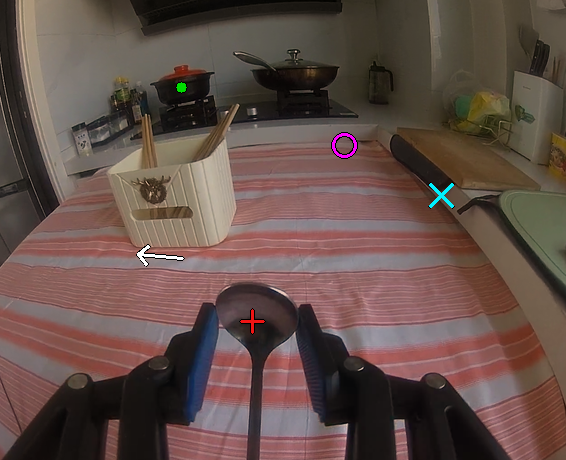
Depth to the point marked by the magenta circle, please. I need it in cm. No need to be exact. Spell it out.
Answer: seventy-one centimetres
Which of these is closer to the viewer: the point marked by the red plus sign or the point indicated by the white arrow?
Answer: the point marked by the red plus sign
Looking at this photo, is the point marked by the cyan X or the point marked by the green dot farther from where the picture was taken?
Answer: the point marked by the green dot
